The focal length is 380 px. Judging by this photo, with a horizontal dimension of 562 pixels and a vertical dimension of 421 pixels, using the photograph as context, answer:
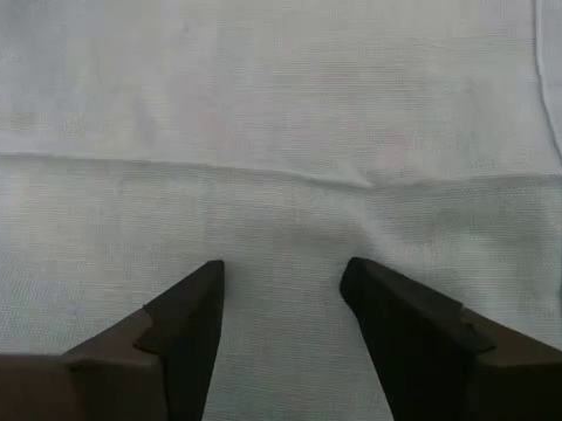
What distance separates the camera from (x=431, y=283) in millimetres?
109

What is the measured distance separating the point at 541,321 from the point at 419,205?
1.76 inches

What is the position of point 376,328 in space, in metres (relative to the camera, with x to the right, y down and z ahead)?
(0.023, 0.029, 0.094)

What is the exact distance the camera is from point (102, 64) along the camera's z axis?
0.407 feet

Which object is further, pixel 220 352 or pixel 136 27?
pixel 136 27

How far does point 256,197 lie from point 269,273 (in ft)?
0.076

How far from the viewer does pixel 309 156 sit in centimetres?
11.7

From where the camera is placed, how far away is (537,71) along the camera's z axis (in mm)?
122

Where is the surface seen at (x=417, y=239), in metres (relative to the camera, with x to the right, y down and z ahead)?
(0.039, 0.008, 0.111)

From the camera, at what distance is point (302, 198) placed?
11.4cm

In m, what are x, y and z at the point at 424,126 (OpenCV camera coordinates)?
(0.044, -0.026, 0.119)

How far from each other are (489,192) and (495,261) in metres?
0.020

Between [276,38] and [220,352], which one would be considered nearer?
[220,352]

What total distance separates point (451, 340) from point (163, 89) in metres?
0.108

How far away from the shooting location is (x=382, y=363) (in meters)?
0.091

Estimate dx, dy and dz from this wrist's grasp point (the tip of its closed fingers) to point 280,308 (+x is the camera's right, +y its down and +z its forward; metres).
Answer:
(-0.003, 0.007, -0.003)

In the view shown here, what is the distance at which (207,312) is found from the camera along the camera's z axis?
3.22 inches

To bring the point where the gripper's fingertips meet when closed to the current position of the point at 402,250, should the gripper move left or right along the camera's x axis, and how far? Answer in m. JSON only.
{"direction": "right", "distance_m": 0.031}

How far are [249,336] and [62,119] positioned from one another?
9.2 centimetres

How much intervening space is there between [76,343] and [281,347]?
0.059 metres

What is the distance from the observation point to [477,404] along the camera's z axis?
0.193 ft

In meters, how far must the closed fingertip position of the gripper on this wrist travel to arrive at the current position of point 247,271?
0.013

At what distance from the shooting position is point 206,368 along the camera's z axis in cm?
8.3

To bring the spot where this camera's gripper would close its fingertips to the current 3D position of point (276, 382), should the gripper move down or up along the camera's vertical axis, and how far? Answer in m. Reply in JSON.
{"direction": "down", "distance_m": 0.027}
